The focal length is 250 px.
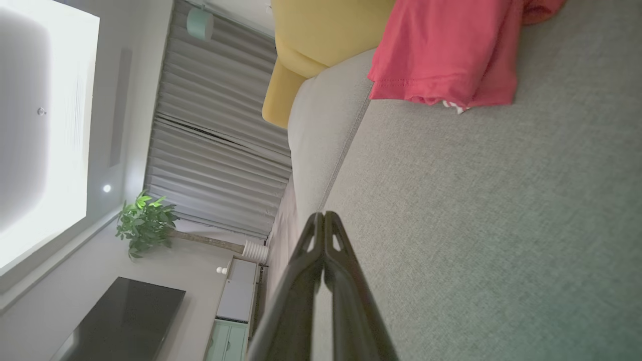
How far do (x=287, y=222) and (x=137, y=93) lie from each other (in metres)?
2.546

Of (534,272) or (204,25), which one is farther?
(204,25)

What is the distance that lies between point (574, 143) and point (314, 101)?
114.3 cm

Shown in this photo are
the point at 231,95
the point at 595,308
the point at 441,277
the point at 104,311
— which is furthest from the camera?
the point at 231,95

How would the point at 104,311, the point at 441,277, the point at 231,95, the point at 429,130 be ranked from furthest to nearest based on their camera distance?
the point at 231,95 > the point at 104,311 > the point at 429,130 > the point at 441,277

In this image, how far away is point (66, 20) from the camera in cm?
186.0

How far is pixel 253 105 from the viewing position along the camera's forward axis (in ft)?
11.156

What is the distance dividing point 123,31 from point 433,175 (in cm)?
374.6

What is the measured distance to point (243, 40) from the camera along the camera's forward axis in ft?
10.104

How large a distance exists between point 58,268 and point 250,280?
76.74 inches

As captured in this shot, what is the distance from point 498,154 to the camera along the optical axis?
14.9 centimetres

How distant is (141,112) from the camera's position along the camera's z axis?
319.1cm

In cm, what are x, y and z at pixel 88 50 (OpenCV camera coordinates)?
(-215.7, -139.4, 216.7)

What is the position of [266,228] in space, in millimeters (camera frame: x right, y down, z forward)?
(-930, 464, 4169)

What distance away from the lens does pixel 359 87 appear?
0.576 metres

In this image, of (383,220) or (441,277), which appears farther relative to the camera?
(383,220)

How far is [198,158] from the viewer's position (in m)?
3.606

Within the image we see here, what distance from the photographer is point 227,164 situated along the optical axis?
3.695 m

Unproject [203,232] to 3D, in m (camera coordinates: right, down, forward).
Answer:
(-1.799, 0.484, 3.782)

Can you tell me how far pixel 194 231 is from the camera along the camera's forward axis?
3687 millimetres

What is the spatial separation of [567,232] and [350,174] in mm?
271

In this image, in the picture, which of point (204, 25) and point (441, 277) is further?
point (204, 25)

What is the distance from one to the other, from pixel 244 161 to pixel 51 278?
2466mm
